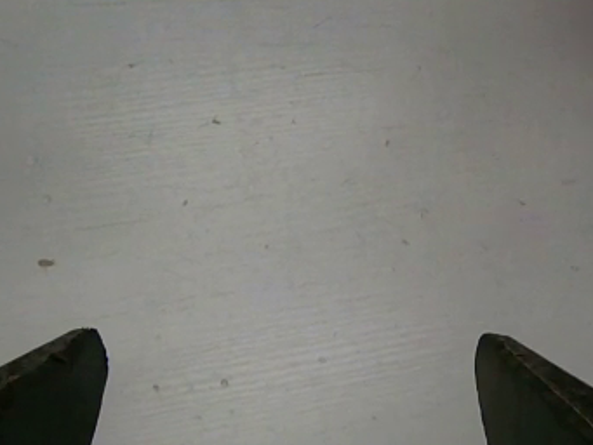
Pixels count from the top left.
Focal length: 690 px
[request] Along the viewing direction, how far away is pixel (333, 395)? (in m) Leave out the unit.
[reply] 0.365
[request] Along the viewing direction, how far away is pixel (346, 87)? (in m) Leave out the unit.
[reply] 0.367
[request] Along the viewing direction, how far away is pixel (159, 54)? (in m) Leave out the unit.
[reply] 0.336
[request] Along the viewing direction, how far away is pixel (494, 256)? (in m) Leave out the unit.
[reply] 0.398
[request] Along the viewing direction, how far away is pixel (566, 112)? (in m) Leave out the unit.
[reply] 0.414
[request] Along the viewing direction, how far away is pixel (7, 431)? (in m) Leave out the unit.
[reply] 0.105
